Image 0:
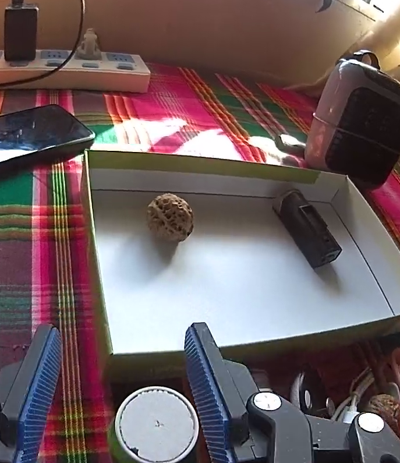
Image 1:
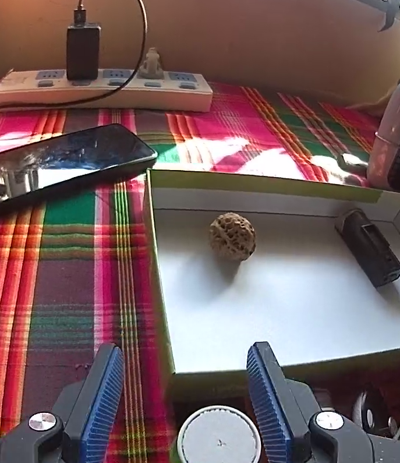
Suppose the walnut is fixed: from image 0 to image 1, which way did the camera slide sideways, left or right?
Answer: left
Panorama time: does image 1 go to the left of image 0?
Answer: yes
